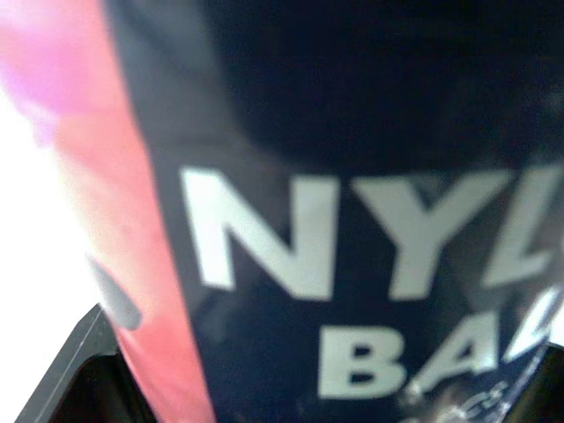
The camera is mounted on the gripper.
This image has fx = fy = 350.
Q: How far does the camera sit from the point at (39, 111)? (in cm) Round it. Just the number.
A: 4
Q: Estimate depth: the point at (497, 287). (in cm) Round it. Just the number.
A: 4
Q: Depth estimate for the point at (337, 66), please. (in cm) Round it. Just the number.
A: 3
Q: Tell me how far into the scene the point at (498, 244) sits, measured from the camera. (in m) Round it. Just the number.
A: 0.04
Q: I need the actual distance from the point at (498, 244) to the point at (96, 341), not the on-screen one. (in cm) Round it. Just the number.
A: 7
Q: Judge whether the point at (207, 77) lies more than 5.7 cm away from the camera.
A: No.
